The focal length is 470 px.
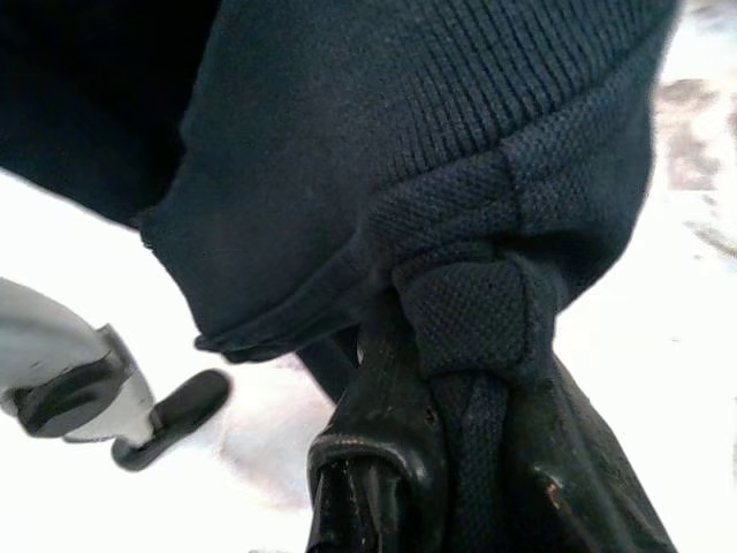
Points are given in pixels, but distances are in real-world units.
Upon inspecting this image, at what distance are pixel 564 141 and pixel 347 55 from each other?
0.037 metres

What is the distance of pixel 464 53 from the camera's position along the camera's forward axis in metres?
0.063

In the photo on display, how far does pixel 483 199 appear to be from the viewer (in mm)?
64

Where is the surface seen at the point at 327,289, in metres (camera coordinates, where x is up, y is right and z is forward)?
(-0.005, -0.011, 0.125)

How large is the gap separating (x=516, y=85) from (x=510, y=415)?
0.043 meters

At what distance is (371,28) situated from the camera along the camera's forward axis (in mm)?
70

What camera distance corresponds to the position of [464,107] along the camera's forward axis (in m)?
0.064

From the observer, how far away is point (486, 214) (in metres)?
0.065

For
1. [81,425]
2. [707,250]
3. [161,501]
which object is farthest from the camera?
[707,250]

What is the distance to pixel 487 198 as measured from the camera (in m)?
0.064

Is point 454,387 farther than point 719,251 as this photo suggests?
No

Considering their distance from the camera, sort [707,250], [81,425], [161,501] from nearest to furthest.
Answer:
[81,425]
[161,501]
[707,250]

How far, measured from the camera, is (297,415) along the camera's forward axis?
0.693 metres

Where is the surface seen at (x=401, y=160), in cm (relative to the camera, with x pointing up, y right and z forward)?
(1.6, 0.5, 6.9)

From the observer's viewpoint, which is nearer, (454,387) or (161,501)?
(454,387)

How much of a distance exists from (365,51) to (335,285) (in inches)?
2.45

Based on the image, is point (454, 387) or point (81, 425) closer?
point (454, 387)

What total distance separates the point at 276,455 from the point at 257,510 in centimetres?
7.4

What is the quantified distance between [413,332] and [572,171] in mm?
32

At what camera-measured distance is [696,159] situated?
922mm

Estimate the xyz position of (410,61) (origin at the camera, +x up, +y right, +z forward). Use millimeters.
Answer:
(30, 6, 67)

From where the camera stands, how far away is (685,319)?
0.790 metres
